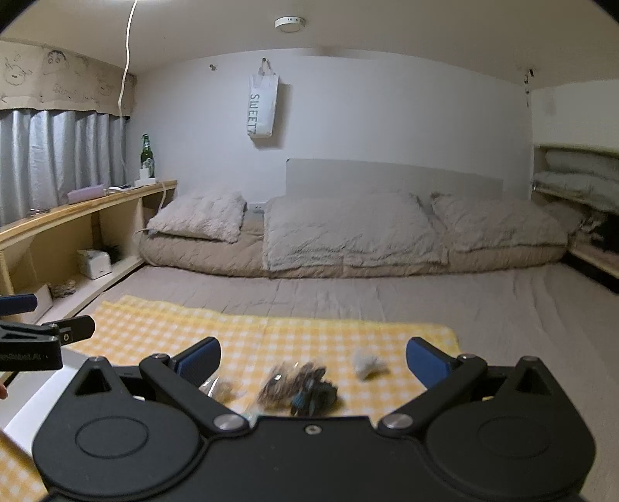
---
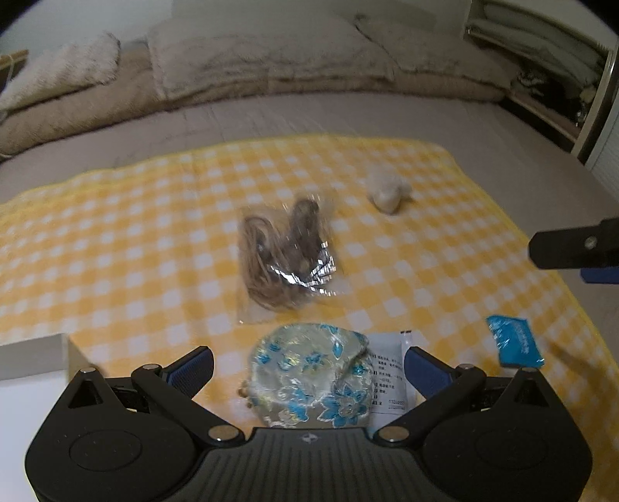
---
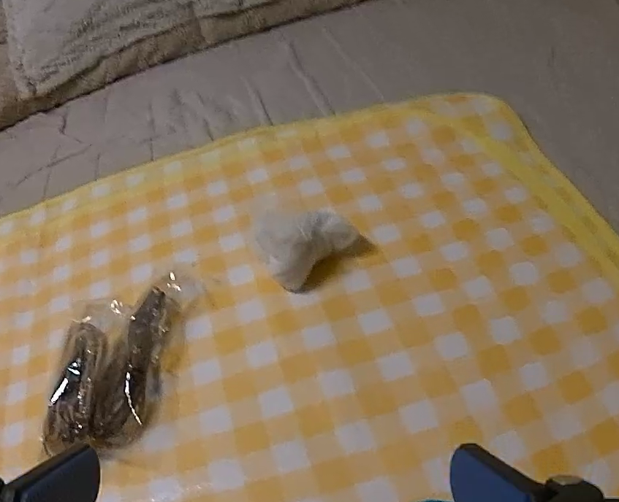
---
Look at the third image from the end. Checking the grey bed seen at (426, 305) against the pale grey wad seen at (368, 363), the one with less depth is the pale grey wad.
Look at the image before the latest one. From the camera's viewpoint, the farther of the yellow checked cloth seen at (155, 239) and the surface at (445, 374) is the yellow checked cloth seen at (155, 239).
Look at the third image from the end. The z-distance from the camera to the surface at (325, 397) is 44 centimetres.
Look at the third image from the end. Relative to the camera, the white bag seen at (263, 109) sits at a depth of 109 centimetres.
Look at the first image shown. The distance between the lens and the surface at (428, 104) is 117 centimetres.
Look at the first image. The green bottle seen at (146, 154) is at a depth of 117 centimetres.
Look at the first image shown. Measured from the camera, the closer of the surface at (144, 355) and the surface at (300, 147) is the surface at (144, 355).
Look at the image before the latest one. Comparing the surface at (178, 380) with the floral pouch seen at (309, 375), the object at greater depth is the floral pouch seen at (309, 375).
